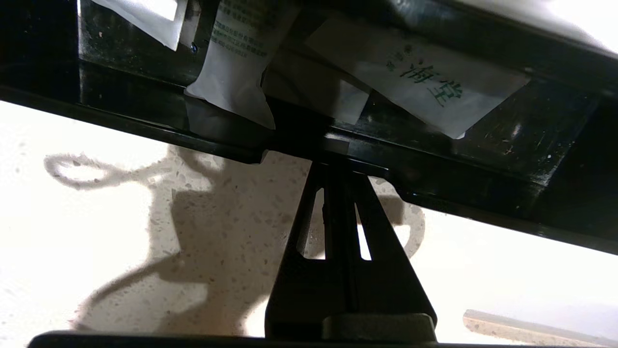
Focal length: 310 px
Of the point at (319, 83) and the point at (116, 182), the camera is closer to the point at (319, 83).
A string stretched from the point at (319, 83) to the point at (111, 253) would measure 14.4 centimeters.
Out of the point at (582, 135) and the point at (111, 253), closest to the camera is the point at (582, 135).
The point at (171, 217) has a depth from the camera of 16.1 centimeters.
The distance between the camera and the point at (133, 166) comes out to 15.0 centimeters.
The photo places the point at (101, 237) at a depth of 16.5 centimeters.
